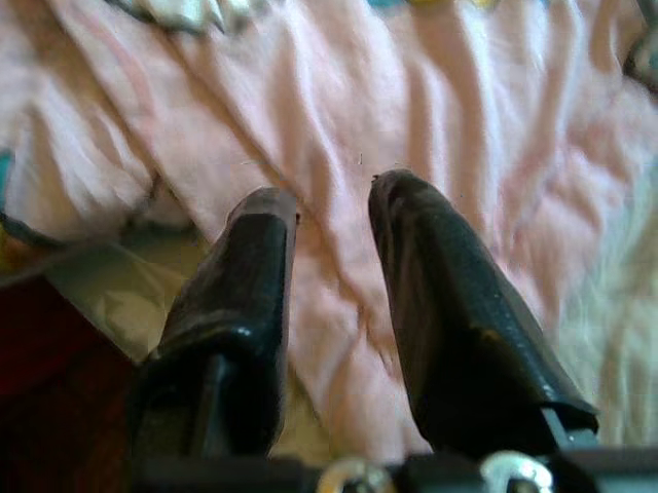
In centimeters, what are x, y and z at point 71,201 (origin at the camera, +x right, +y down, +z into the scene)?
(-13.7, -2.2, 22.0)

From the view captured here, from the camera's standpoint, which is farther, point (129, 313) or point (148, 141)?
point (129, 313)

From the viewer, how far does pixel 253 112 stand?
9.12 inches

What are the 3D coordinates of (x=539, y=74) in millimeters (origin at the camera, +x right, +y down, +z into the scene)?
(134, -106, 254)

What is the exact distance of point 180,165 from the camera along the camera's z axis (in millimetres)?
224

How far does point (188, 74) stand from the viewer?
238 mm

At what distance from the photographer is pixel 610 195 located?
8.95 inches

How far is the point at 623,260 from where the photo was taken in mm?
230

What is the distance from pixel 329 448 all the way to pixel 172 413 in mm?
172

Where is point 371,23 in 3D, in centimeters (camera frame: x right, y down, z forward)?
(3.1, -14.9, 27.5)

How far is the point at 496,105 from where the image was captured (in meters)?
0.244

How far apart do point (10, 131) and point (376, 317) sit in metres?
0.224

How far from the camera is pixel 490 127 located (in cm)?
23.9

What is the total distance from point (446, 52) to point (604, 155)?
0.114 m

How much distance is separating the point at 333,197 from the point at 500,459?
174mm

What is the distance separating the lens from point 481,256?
0.068 meters

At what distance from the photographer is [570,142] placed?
0.242 meters

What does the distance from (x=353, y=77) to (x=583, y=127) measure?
5.65 inches

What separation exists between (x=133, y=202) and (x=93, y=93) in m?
0.069
